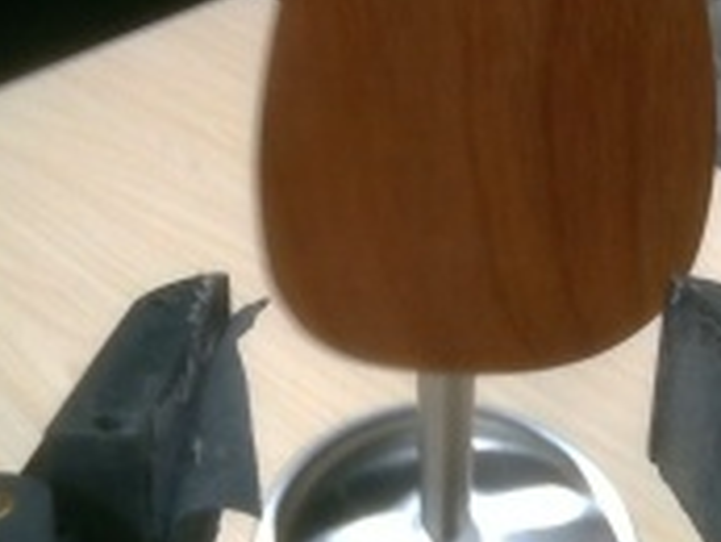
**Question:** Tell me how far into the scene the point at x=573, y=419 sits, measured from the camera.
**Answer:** 386 mm

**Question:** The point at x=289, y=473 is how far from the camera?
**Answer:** 364 mm

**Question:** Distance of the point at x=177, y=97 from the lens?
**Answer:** 608 mm

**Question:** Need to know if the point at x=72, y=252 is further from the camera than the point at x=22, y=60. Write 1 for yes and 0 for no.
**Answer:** 0

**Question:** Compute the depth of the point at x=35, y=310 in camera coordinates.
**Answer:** 457 mm

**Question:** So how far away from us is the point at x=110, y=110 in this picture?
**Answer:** 600 mm

